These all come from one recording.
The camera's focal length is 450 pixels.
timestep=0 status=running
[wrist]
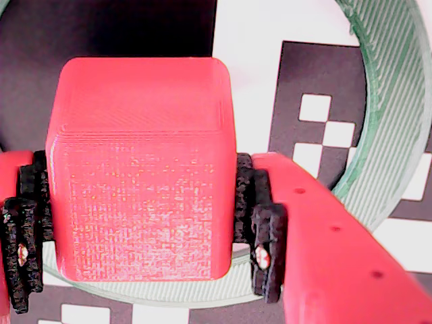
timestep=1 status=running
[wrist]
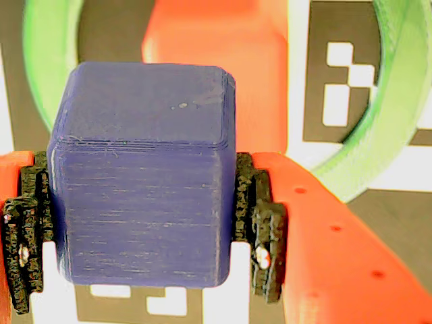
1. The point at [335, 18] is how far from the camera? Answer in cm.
8.7 centimetres
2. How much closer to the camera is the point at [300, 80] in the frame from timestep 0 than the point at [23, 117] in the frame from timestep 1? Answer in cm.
2.6 centimetres
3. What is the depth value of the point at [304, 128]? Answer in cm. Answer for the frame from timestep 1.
9.7 centimetres
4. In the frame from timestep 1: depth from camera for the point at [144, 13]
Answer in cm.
8.9 centimetres
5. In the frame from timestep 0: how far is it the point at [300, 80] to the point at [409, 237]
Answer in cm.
3.6 centimetres
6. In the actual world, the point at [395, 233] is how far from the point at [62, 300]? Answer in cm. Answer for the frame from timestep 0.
6.7 centimetres
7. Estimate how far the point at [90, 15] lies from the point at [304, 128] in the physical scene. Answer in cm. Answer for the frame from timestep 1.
5.1 centimetres
